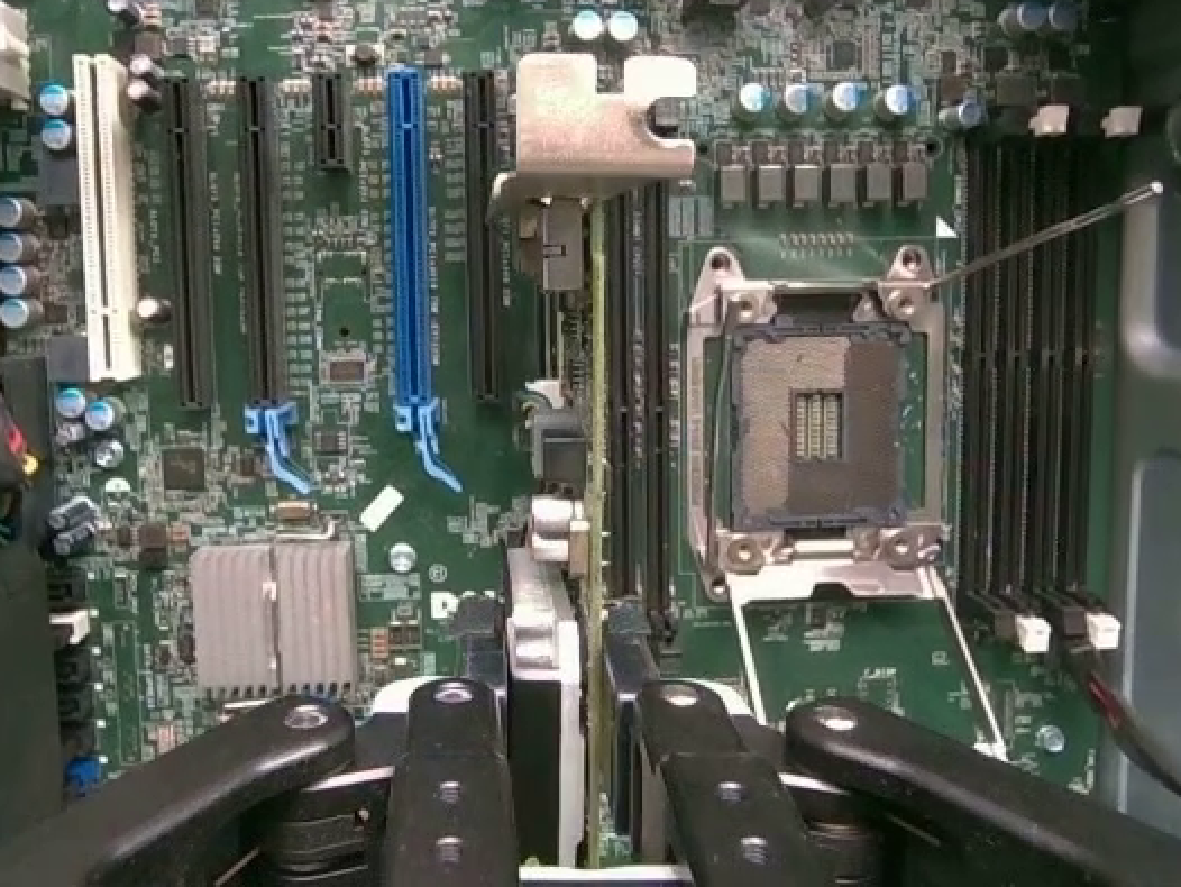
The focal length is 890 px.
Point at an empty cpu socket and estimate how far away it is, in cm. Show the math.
Pixel: (822, 405)
Opposite edges: (813, 282), (817, 581)
Apparent size = sqrt((817 - 813)^2 + (581 - 282)^2) = 299 px
Physical size ≈ 8.5 cm
Depth = focal length * physical size / apparent size = 890 * 8.5 / 299 = 25.3 cm
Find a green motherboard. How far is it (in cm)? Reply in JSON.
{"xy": [319, 483], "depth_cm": 25.3}
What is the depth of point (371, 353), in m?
0.251
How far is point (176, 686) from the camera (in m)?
0.256
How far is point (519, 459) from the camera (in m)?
0.254
